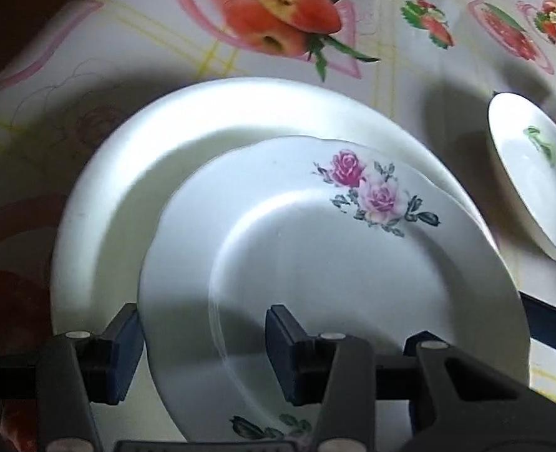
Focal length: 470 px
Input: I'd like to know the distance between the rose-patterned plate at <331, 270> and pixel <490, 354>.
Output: About 8.4 cm, straight-line.
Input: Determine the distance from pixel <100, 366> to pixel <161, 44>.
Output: That's roughly 22.0 cm.
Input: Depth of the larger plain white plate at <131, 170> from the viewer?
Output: Estimated at 17.1 cm.
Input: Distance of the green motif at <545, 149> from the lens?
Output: About 40.2 cm from the camera.
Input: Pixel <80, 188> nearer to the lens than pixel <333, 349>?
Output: Nope
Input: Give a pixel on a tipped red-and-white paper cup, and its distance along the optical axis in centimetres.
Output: This photo doesn't show any tipped red-and-white paper cup.
